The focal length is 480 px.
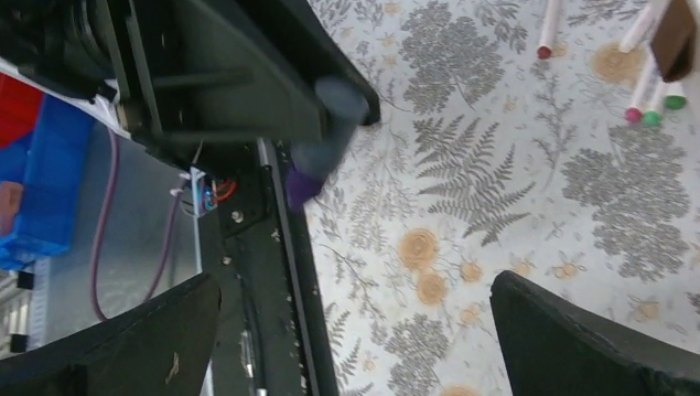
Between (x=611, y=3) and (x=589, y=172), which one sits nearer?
(x=589, y=172)

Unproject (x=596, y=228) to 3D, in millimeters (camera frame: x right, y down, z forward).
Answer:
(196, 25, 373)

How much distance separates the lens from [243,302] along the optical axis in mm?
535

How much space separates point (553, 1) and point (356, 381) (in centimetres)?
40.2

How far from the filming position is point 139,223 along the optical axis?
0.69 m

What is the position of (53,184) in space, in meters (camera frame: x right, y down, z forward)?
(-0.479, -0.021, 0.775)

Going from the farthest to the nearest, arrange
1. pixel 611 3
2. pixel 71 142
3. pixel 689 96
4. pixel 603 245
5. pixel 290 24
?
pixel 71 142, pixel 611 3, pixel 603 245, pixel 689 96, pixel 290 24

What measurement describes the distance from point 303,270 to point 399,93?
0.717ft

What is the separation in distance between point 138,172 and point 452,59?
50.1 cm

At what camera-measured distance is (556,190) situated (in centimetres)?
40.0

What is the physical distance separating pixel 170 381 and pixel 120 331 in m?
0.02

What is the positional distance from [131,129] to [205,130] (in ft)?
0.11

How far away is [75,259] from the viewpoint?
0.75 metres

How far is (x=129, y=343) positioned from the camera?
9.0 cm

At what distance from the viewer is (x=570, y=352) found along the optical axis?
9.3 cm

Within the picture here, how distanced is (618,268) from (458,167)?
16.6 centimetres

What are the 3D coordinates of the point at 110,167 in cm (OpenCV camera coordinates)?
(-38.8, -5.0, 78.1)

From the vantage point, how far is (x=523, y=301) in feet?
0.40

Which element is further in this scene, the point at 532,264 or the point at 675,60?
the point at 532,264

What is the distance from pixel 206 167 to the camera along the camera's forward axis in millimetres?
568

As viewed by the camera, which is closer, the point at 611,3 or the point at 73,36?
the point at 73,36

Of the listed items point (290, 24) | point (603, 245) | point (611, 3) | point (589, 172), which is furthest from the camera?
point (611, 3)

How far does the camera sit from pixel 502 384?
0.37 meters
